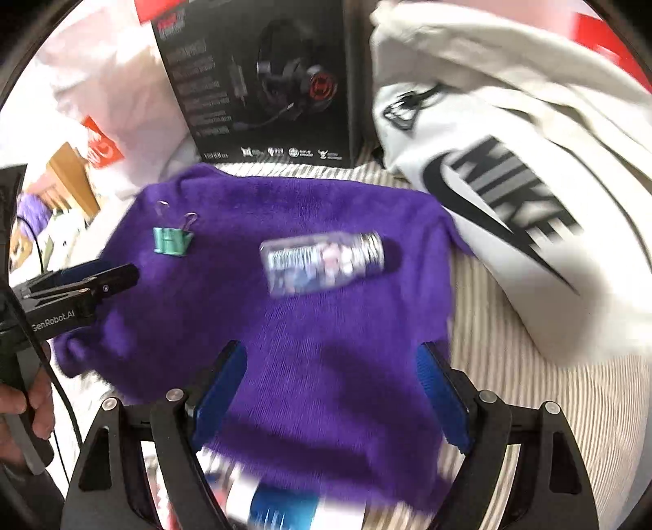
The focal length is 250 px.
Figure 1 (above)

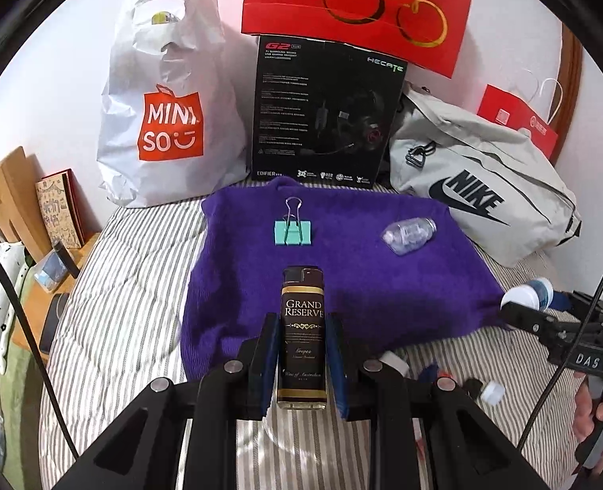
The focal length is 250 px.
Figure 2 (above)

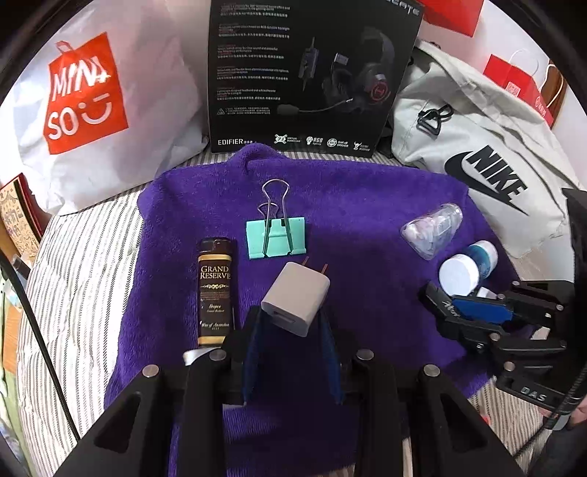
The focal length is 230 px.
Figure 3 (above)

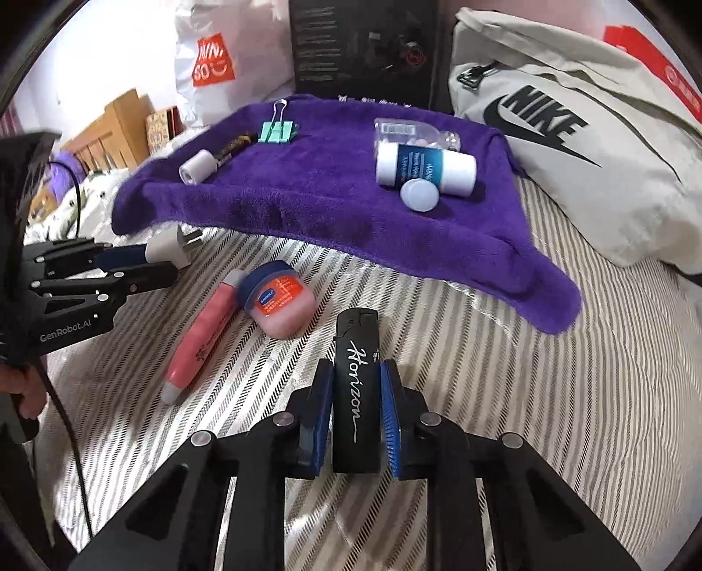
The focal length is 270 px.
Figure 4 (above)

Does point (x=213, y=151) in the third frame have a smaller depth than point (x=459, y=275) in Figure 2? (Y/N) Y
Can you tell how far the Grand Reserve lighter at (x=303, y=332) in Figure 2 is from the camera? 10.4 centimetres
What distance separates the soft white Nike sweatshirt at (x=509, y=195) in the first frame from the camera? 11.9 centimetres
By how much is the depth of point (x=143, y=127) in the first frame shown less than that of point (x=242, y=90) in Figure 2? 9.3 centimetres
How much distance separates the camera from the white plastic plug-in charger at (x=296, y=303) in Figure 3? 10.3 centimetres
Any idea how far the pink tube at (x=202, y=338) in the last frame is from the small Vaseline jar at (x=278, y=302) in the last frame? 4.6 centimetres
